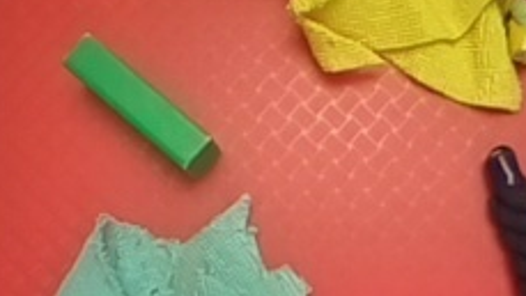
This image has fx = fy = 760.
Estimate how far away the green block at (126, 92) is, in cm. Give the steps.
Physical size ≈ 6.7 cm
Opposite edges: (76, 49), (211, 166)
Apparent size = √((211 - 76)² + (166 - 49)²) = 179 px
Depth = focal length × physical size / apparent size = 760 × 6.7 / 179 = 28.4 cm
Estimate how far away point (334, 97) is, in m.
0.30
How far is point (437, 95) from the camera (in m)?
0.30
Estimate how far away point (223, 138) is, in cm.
29.5
